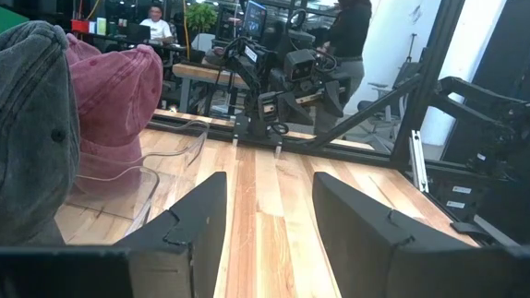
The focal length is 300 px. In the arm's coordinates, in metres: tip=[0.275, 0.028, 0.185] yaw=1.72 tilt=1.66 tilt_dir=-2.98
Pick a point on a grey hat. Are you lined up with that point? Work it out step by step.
Grey hat: pixel (12, 107)
Going straight down, the gripper lands: below the image
Offset right in the image ≈ -0.163 m
Offset up in the image ≈ 0.090 m
Image right, in the arm's axes = (cos(yaw), sin(yaw)) = (cos(1.72), sin(1.72)) = (-0.149, 0.989)
Image up, in the arm's axes = (-sin(yaw), cos(yaw)) = (-0.989, -0.149)
Move = offset right · image right + offset up · image up = -0.163 · (-0.149, 0.989) + 0.090 · (-0.989, -0.149) = (-0.065, -0.175) m
New position = tip + move = (0.275, 0.028) + (-0.065, -0.175) = (0.210, -0.147) m
Distance to move = √((-0.065)² + (-0.175)²) = 0.187 m
Lined up (within 0.02 m)? 0.187 ≥ 0.02, so no
